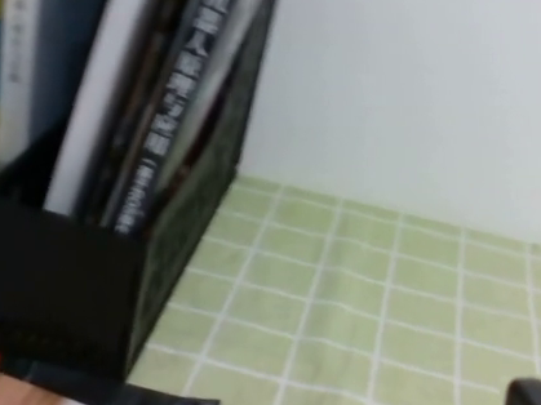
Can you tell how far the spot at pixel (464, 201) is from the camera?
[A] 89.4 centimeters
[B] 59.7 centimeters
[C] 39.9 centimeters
[B] 59.7 centimeters
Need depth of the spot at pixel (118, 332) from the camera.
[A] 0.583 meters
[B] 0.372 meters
[B] 0.372 meters
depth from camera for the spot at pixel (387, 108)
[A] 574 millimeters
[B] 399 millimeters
[A] 574 millimeters
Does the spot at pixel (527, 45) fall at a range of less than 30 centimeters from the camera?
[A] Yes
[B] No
[B] No
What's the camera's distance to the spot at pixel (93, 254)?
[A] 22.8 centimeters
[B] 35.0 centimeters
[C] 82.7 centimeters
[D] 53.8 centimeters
[B] 35.0 centimeters
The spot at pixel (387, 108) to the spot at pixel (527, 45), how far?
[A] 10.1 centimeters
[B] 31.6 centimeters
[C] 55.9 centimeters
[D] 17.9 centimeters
[A] 10.1 centimeters
